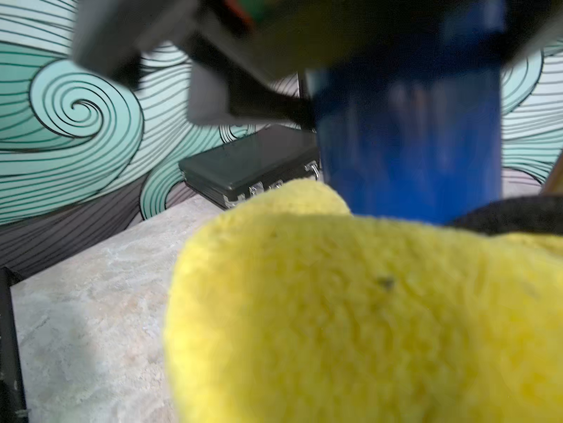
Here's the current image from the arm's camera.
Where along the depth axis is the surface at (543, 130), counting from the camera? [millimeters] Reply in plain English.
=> The surface at (543, 130) lies at roughly 431 mm from the camera.
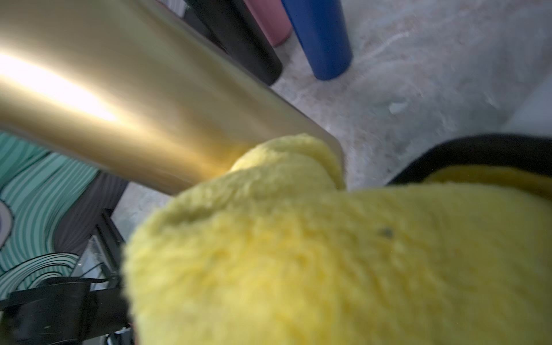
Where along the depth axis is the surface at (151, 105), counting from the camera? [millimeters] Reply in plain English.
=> The surface at (151, 105) lies at roughly 71 mm from the camera.
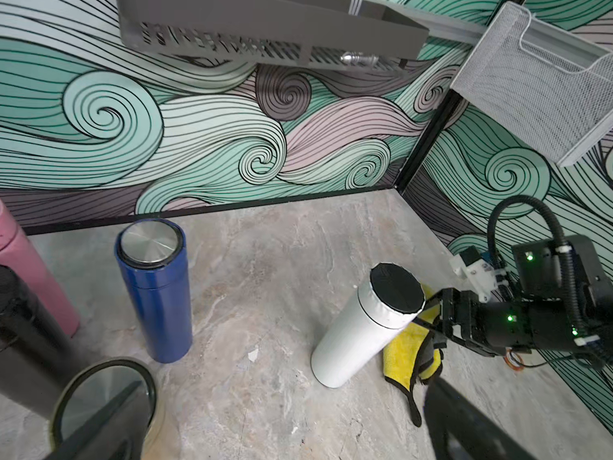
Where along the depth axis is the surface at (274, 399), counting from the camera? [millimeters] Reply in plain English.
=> The surface at (274, 399) lies at roughly 404 mm from the camera.
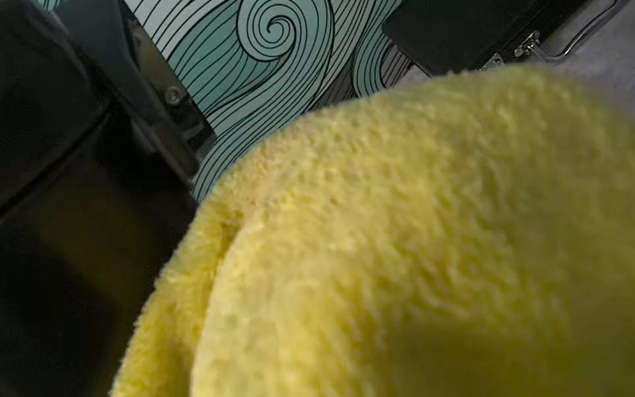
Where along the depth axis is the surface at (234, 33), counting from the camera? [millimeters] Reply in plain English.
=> The surface at (234, 33) lies at roughly 628 mm from the camera.
